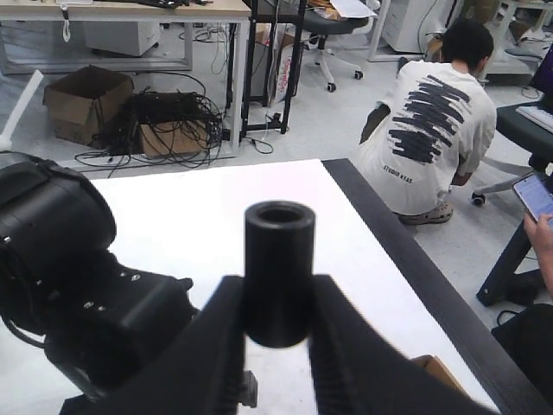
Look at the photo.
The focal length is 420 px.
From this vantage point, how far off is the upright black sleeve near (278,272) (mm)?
about 104 mm
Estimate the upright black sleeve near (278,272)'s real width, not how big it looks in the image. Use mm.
about 17 mm
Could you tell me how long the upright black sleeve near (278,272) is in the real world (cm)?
about 3.8 cm
